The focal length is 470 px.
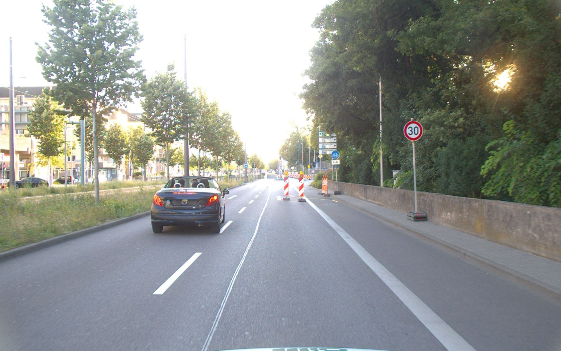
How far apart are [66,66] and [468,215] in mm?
13147

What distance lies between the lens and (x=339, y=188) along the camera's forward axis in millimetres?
35387

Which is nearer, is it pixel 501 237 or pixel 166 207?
pixel 501 237

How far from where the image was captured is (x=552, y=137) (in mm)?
9490

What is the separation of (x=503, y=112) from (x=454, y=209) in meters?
2.71

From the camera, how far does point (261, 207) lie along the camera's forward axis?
20.6 metres

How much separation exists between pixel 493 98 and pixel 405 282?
582cm

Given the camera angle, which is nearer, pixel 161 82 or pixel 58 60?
pixel 58 60

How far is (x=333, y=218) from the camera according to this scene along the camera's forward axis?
15842 mm

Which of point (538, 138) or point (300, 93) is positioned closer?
point (538, 138)

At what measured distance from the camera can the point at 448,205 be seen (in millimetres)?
12610

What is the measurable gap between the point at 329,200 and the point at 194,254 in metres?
18.6

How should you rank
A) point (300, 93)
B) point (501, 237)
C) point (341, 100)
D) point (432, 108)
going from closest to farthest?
point (501, 237) → point (432, 108) → point (341, 100) → point (300, 93)

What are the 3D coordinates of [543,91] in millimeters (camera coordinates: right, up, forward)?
(5615, 1672, 10245)

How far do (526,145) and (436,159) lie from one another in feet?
17.2

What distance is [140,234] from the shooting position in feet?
37.8

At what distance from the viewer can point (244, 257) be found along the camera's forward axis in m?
8.56

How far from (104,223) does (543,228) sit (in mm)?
10385

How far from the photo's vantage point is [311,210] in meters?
19.4

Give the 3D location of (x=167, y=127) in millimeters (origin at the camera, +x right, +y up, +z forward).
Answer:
(-6398, 2375, 25754)

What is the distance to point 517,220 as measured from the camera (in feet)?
29.4

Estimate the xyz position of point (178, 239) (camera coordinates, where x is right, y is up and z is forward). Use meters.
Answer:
(-2.38, -1.43, 10.48)

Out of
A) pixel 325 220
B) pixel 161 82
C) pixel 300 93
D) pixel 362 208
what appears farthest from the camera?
pixel 300 93
